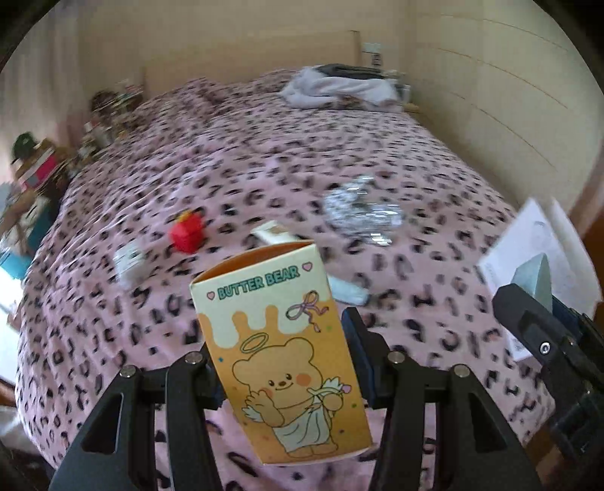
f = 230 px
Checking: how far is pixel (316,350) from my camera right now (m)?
0.066 m

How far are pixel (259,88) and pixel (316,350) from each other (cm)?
124.9 cm

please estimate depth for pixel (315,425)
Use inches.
2.4 in

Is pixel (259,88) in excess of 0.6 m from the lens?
Yes

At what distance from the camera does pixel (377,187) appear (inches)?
18.1 in

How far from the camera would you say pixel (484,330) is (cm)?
26.3 cm

